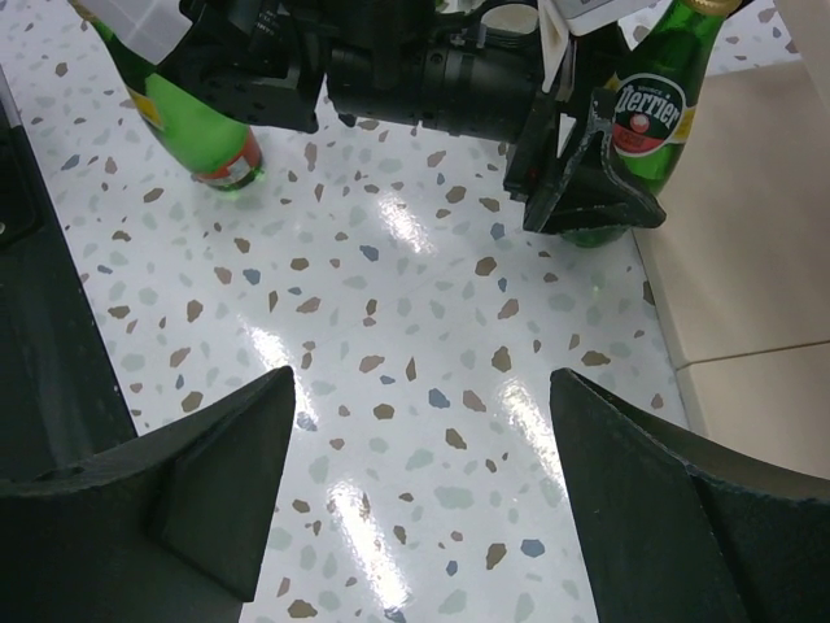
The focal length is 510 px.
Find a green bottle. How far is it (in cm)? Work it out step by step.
Location: (658, 81)
Endpoints: (618, 66), (697, 97)
Span in pixels = sqrt((697 - 618)**2 + (97 - 66)**2) = 85 px
Actual span ~ 4.3 cm
Distance = focal length * actual span / span in pixels = 510 * 4.3 / 85 = 25.8 cm
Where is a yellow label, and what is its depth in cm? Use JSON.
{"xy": [145, 107], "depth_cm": 36.2}
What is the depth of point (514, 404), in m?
0.378
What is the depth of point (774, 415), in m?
0.331
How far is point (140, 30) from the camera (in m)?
0.244
